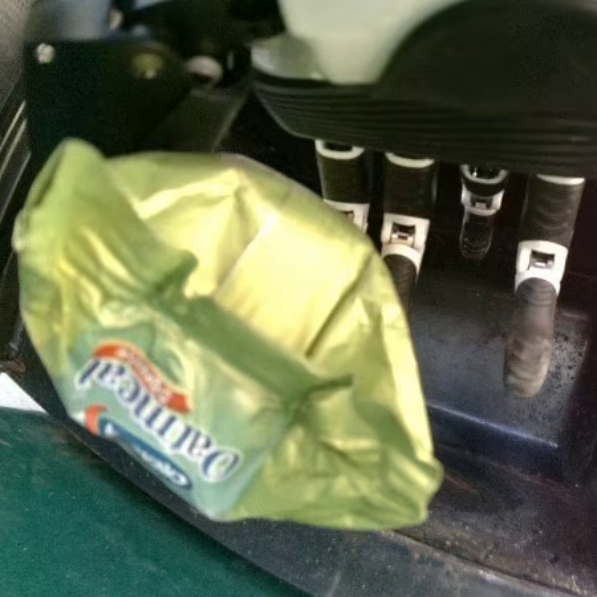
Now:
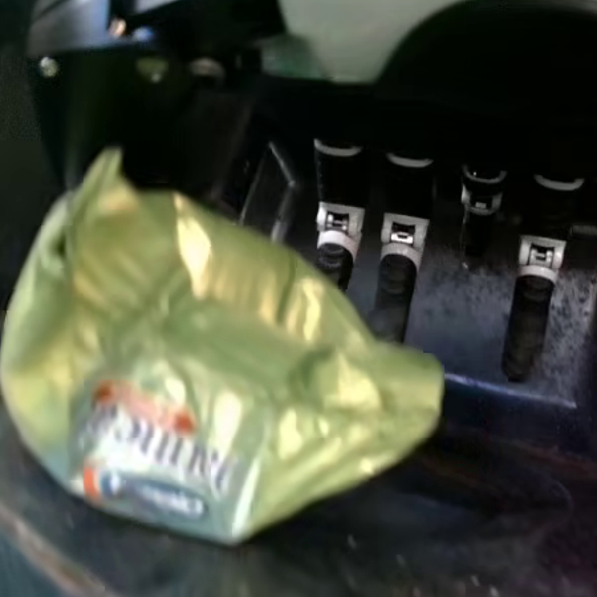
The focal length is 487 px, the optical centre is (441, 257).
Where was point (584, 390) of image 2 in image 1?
[565, 435]
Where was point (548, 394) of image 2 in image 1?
[539, 436]
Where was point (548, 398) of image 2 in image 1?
[538, 439]
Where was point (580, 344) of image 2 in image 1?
[566, 400]
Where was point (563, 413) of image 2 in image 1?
[548, 450]
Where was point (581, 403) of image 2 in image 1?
[562, 445]
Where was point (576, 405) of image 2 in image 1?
[558, 445]
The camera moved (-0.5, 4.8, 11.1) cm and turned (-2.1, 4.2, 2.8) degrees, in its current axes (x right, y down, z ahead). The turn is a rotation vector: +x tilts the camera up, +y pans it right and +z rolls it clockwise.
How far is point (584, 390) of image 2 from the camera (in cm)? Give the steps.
Match in image 1: (565, 435)
Lens distortion: too large to triangulate
Depth ≈ 27.7 cm
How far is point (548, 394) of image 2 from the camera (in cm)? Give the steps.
Match in image 1: (539, 436)
Lens distortion: too large to triangulate
Depth ≈ 28.4 cm
